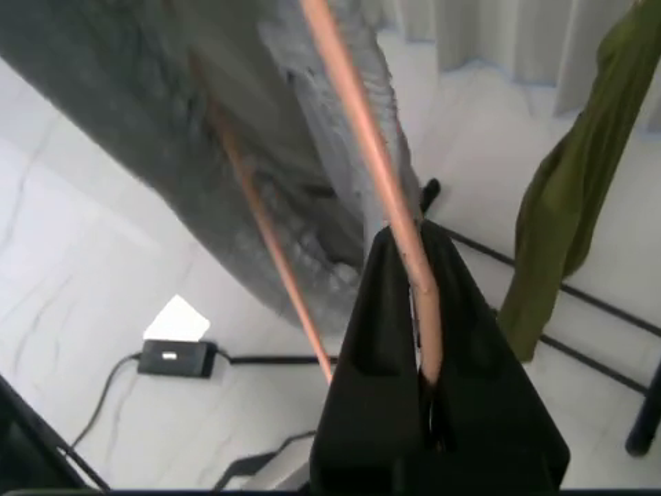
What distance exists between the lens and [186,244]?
1.46 metres

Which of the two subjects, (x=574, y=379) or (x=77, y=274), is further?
(x=77, y=274)

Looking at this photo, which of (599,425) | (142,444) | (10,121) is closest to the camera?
(599,425)

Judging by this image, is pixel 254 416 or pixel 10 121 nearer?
pixel 254 416

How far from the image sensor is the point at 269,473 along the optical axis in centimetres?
87.0

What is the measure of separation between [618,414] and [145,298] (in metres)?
1.30

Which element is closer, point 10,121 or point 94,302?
point 94,302

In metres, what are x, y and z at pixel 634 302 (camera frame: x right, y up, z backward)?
(0.743, -0.133, -1.021)

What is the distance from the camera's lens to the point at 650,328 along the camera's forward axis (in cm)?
97.6

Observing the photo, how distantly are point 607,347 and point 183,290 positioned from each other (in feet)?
3.81

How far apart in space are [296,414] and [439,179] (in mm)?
774

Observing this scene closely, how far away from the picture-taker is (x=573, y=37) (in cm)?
105.0

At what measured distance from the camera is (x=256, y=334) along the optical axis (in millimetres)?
1263

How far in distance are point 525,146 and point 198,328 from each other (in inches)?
42.97

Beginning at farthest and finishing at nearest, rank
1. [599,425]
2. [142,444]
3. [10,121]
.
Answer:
[10,121] → [142,444] → [599,425]

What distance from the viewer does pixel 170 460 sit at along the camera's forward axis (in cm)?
116.5

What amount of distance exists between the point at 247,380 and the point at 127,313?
445mm

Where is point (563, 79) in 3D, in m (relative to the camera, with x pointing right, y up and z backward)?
(0.641, 0.464, -1.164)

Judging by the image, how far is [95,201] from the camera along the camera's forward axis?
5.353ft

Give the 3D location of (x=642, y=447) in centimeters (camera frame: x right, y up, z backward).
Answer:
(66.9, -42.8, -89.0)

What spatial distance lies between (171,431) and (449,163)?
3.541 ft

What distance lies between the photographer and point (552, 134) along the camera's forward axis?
1272 mm

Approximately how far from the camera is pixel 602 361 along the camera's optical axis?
39.07 inches
